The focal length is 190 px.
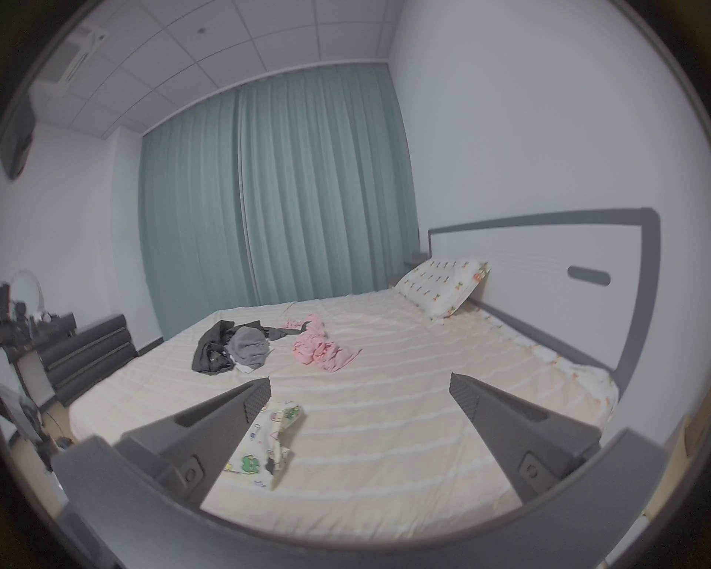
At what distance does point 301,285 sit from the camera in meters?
1.87

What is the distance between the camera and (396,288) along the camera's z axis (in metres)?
1.47

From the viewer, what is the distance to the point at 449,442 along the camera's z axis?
29.9cm

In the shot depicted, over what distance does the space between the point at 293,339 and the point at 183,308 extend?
2062 mm

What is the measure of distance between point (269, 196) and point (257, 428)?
188.1cm

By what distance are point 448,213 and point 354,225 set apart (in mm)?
886

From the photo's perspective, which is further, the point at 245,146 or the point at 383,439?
the point at 245,146

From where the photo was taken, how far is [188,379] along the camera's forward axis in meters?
0.56

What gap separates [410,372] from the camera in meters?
0.55

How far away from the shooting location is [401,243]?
1.89m

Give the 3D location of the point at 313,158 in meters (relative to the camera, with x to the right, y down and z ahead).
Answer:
(-0.395, -1.226, 1.621)

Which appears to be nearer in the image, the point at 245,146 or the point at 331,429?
the point at 331,429

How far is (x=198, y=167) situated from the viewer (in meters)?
1.52

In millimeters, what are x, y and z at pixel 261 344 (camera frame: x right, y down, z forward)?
(-414, 260, 777)

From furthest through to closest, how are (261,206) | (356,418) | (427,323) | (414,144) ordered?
(261,206)
(414,144)
(427,323)
(356,418)

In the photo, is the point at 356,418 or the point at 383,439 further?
the point at 356,418

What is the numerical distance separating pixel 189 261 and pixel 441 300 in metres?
2.48

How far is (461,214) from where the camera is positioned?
3.413ft

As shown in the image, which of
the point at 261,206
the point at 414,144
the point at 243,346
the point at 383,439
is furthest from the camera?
the point at 261,206

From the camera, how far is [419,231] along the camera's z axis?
179.1cm

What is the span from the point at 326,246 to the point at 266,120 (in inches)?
59.22

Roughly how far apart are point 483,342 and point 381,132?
78.69 inches

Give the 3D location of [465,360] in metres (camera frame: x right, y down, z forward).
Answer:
(0.365, 0.246, 0.552)
